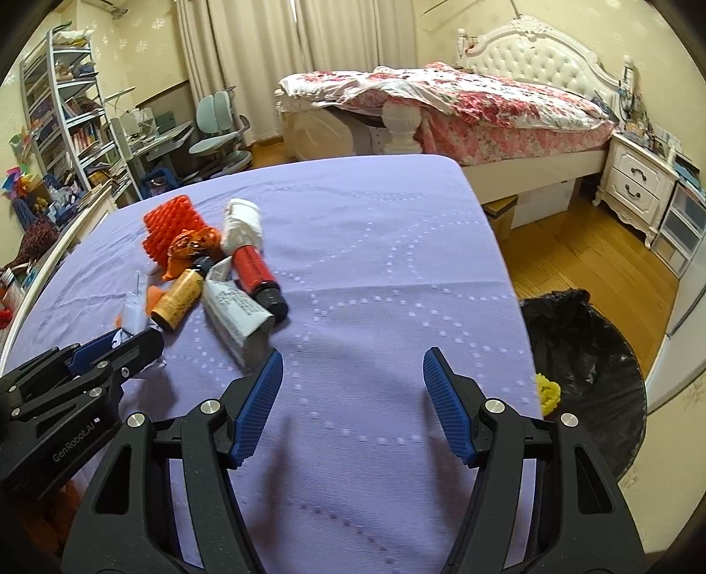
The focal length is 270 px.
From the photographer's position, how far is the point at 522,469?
0.151ft

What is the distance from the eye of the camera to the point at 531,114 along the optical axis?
2.101ft

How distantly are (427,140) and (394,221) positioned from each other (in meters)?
0.476

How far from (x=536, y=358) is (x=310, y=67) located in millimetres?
2980

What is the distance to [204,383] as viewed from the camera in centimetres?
14.3

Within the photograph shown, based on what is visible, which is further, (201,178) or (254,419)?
(201,178)

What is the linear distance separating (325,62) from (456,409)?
10.114 ft

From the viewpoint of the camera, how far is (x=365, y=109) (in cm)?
60.6

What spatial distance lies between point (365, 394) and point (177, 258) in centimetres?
18.7

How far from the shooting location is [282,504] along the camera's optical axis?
0.093m

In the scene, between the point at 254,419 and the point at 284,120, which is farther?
the point at 284,120

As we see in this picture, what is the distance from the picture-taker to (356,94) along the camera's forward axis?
0.589 metres

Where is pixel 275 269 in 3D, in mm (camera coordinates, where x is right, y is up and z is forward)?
(-62, 13, 207)

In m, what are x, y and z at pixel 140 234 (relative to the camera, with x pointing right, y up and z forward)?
(-0.319, 0.076, 0.310)

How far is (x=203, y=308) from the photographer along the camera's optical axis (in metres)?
0.188

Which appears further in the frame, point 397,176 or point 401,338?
point 397,176

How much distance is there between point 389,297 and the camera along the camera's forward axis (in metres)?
0.172
